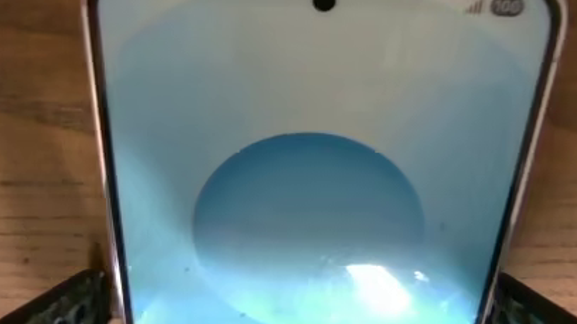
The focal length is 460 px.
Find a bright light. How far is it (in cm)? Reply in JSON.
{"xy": [382, 293], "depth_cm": 8.4}
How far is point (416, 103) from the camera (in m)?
0.070
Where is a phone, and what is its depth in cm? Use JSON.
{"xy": [323, 84], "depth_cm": 6.9}
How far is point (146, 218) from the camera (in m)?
0.078
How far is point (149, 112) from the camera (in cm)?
7.1
